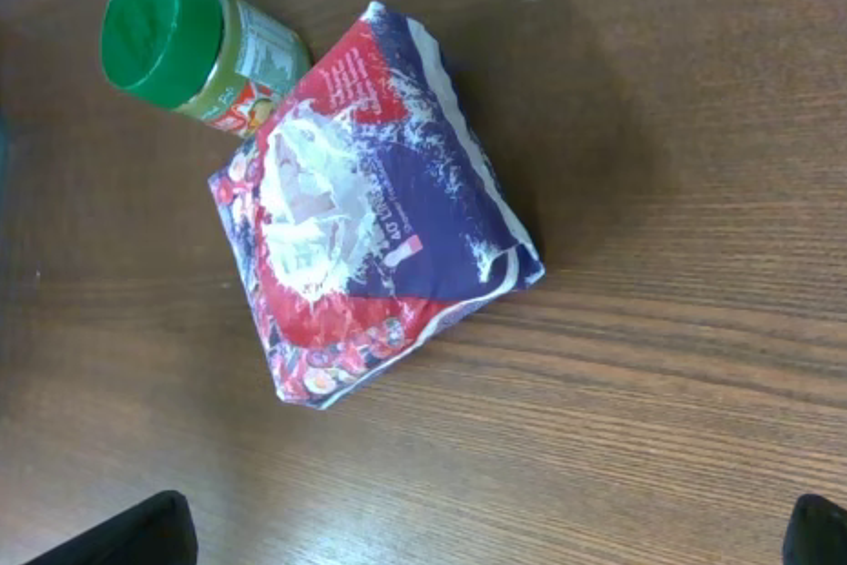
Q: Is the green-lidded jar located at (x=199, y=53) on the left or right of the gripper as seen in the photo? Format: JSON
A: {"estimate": "left"}
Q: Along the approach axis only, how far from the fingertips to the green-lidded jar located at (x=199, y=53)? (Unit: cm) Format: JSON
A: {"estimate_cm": 22.7}
